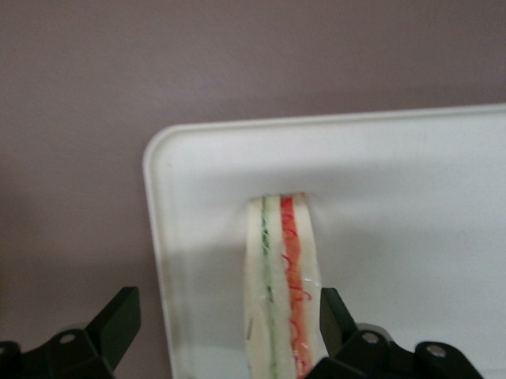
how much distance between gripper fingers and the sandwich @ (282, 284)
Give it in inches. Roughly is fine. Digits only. 2
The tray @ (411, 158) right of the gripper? yes
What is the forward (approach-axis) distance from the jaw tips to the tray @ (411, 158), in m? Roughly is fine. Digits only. 0.10
